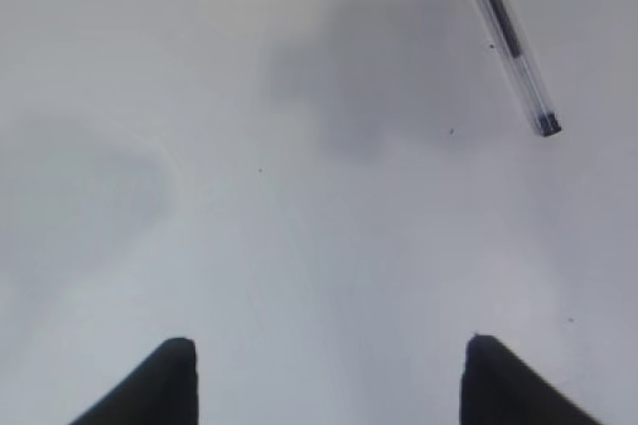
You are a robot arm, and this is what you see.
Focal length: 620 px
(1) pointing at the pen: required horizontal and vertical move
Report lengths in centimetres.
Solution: right: 7.3, then up: 6.2
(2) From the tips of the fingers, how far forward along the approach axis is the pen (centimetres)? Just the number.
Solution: 18.0
